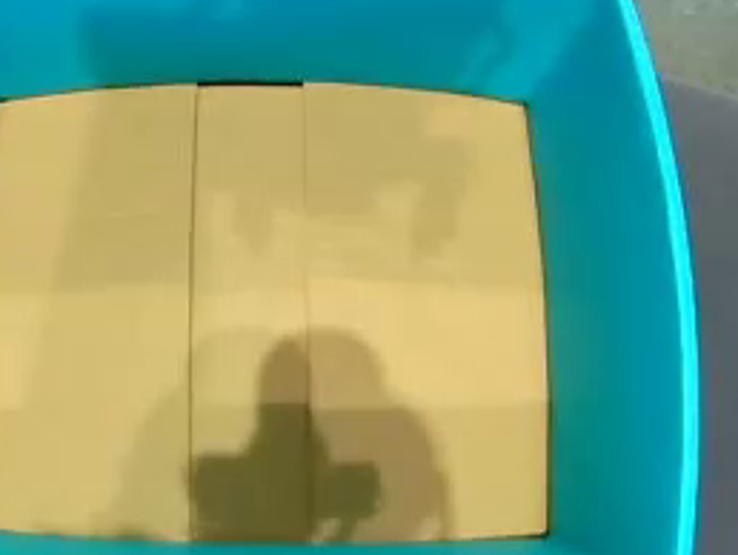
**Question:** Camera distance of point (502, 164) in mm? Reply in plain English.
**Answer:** Point (502, 164) sits 379 millimetres from the camera.

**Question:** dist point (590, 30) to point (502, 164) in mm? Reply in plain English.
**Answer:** The estimated distance from point (502, 164) to point (590, 30) is 114 millimetres.

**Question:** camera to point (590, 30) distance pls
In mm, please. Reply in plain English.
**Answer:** The range from the camera to point (590, 30) is 289 millimetres.

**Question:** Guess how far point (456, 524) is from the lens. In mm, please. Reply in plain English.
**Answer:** The range from the camera to point (456, 524) is 327 millimetres.

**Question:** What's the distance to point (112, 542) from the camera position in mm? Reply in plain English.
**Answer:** The camera sees point (112, 542) at a depth of 290 millimetres.

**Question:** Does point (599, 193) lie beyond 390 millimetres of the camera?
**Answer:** No.

